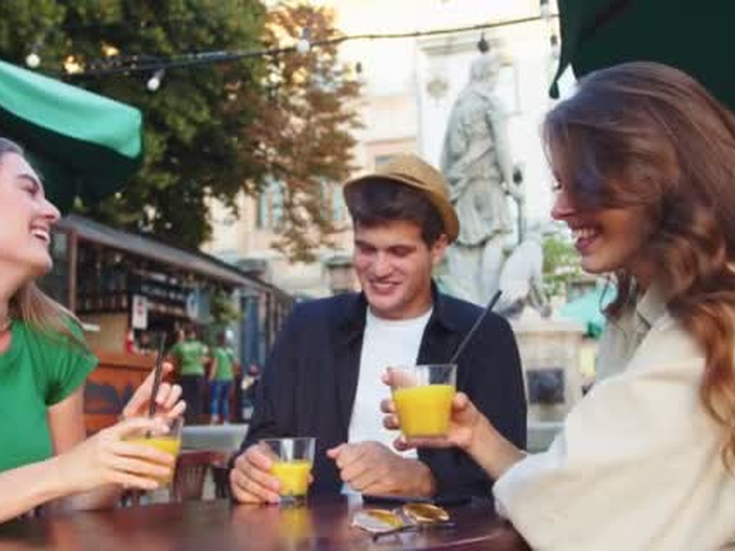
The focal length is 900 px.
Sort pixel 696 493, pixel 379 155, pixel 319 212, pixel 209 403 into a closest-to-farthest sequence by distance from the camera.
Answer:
pixel 696 493, pixel 209 403, pixel 319 212, pixel 379 155

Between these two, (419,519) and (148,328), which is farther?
(148,328)

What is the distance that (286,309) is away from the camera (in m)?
21.0

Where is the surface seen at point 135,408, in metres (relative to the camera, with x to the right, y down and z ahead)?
(-0.48, 0.28, 1.85)

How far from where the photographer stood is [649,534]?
1.38 meters

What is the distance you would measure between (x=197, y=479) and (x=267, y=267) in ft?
86.2

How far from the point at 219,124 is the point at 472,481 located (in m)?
10.8

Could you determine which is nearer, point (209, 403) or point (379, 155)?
point (209, 403)

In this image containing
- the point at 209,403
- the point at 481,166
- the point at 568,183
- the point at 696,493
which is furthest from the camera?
the point at 209,403

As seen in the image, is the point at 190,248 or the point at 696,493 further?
the point at 190,248

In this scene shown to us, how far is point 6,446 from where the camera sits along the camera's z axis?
2.04 metres

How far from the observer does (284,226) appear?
16.6m

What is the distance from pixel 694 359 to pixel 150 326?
14.8 metres

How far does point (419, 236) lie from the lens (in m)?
2.91

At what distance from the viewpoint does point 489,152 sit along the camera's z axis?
30.1ft

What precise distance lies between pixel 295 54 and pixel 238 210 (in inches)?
106

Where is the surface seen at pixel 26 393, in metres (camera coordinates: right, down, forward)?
(-0.83, 0.29, 2.16)

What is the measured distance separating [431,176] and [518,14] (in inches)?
954

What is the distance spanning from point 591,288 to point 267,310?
11.1m

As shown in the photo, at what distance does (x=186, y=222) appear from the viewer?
14.1 meters

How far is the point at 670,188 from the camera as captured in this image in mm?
1622

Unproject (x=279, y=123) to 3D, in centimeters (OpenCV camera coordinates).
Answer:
(-134, -233, 1379)

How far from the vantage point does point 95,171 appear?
4339 millimetres
